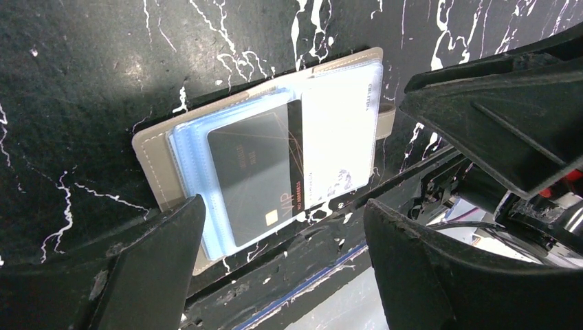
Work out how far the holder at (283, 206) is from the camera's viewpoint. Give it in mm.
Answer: 195 mm
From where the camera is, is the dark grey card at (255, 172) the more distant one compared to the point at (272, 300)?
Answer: nope
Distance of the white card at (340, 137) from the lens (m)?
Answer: 0.193 m
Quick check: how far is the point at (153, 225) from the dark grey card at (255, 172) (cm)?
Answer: 7.1 cm
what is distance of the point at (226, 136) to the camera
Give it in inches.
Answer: 5.8 in
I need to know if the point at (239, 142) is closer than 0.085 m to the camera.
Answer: nope
